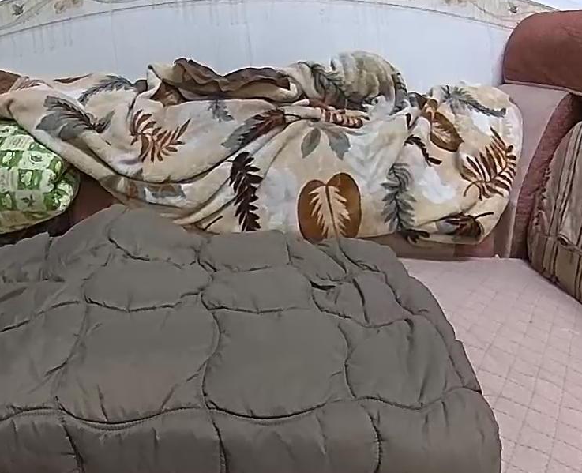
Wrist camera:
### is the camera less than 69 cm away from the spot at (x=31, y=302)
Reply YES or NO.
YES

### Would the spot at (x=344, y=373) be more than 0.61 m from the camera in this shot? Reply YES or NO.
NO

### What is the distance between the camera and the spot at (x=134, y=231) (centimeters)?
46.2 cm

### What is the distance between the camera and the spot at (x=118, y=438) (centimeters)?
26.9 cm

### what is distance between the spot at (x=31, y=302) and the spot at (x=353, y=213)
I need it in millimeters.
567 mm

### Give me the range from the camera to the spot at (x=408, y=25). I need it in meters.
1.092 m

